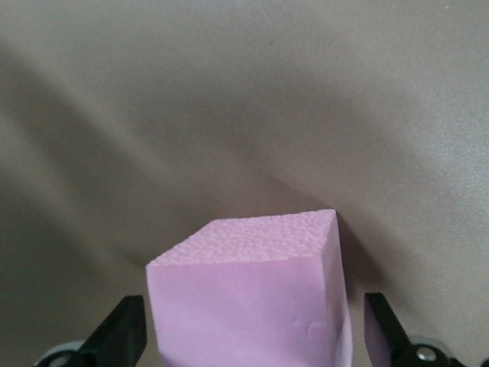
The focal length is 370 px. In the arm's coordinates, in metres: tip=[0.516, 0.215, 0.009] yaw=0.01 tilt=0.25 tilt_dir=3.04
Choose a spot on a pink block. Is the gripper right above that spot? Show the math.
Pink block: pixel (249, 296)
Where the gripper would land: (256, 299)
Offset right in the picture: about 0.015 m
Offset up in the picture: about 0.026 m
Picture right, in the arm's axes = (cos(yaw), sin(yaw)) = (cos(0.01), sin(0.01)) = (1.000, 0.010)
Picture up, in the arm's axes = (-sin(yaw), cos(yaw)) = (-0.010, 1.000)
Move = offset right * picture right + offset up * picture up = 0.015 * (1.000, 0.010) + 0.026 * (-0.010, 1.000) = (0.015, 0.026) m
Target = tip + move = (0.516, 0.215) + (0.015, 0.026) = (0.531, 0.241) m
Length of the move = sqrt(0.015^2 + 0.026^2) = 0.030 m
Lined up (within 0.02 m)? 0.030 >= 0.02, so no
